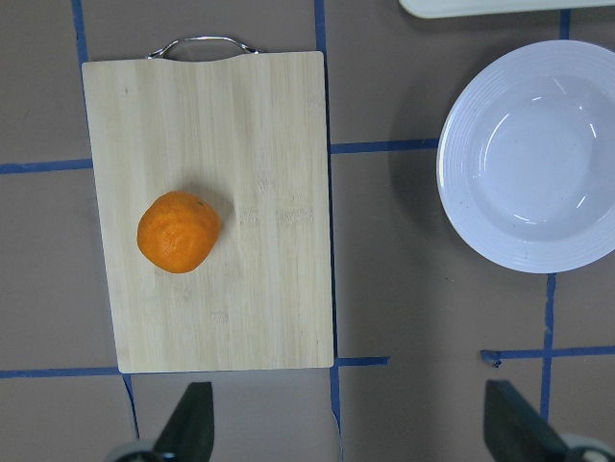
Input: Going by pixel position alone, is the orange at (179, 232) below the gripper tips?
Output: No
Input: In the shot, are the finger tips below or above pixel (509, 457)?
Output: Above
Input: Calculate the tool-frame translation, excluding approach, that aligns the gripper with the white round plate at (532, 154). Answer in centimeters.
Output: Right: 21.7 cm; up: 10.6 cm
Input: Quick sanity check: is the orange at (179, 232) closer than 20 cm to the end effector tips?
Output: No
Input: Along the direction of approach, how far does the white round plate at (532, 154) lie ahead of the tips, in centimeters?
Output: 30.8 cm
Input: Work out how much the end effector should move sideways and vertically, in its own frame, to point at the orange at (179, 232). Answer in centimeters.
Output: Left: 13.3 cm; up: 3.1 cm
